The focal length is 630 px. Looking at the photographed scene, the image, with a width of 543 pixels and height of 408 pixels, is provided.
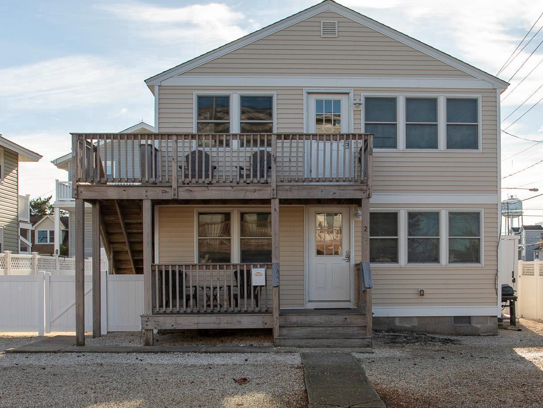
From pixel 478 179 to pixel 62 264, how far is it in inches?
572

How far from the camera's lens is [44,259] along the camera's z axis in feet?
66.3

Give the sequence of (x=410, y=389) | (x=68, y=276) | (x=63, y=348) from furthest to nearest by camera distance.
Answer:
(x=68, y=276) > (x=63, y=348) > (x=410, y=389)

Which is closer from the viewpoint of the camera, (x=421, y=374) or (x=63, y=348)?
(x=421, y=374)

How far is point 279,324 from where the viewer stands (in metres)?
11.6

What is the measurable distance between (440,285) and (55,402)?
844 cm

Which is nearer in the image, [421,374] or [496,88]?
[421,374]

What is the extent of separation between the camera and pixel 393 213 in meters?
13.5

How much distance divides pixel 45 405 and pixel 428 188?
883cm

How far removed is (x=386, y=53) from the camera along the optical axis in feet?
44.6

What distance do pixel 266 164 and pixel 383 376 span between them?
4.77m

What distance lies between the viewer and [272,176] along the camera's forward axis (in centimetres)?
1168

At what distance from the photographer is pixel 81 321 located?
38.6 ft

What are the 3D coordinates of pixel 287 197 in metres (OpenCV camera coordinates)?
(0.31, -0.13, 11.80)

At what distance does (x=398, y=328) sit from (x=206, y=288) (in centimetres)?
422

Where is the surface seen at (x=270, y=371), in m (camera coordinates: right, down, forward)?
(-0.01, 2.46, 9.26)

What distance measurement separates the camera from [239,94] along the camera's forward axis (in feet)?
44.6

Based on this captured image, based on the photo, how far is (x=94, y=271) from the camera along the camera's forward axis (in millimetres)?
12214

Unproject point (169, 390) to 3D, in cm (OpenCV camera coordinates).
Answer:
(-131, 240, 824)

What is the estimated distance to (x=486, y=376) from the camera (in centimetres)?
901

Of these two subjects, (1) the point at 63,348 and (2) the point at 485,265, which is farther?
(2) the point at 485,265

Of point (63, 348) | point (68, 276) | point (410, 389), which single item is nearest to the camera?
point (410, 389)

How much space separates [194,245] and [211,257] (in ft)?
1.40
